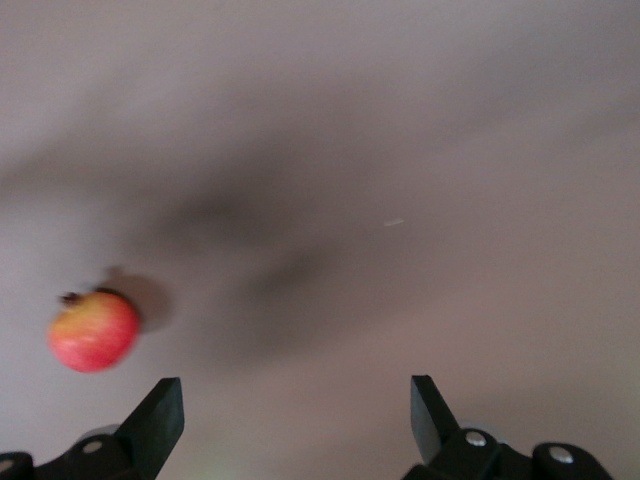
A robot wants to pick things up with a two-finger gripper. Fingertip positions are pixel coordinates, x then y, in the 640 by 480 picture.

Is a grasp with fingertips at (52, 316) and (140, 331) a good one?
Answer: Yes

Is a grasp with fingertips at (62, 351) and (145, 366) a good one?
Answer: No

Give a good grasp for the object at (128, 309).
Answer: [[53, 301], [133, 353]]

